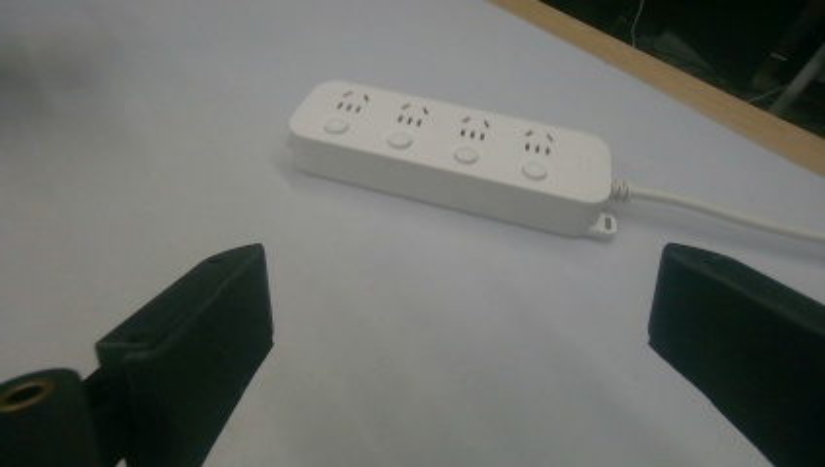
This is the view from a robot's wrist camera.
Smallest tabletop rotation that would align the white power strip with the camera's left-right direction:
15°
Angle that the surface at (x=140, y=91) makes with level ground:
0°
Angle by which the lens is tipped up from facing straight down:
40°
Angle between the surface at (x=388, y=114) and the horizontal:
0°
